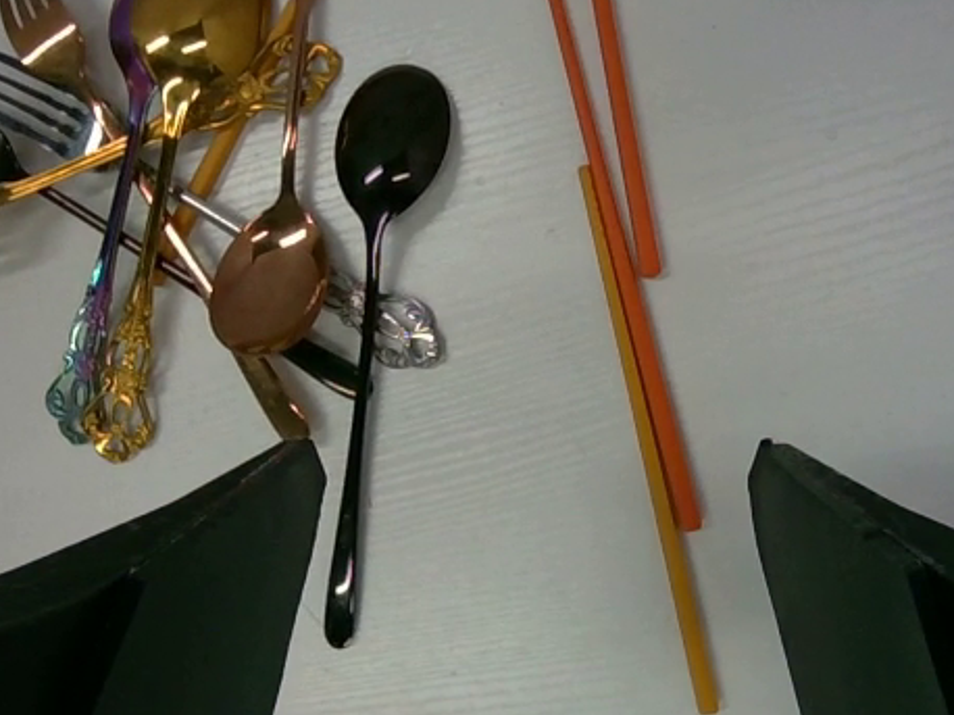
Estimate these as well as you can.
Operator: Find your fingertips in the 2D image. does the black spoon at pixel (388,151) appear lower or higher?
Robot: Higher.
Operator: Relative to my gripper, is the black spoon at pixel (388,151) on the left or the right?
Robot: Left.
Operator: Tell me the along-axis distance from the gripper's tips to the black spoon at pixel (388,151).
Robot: 14.1 centimeters.
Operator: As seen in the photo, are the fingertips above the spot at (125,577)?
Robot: Yes.
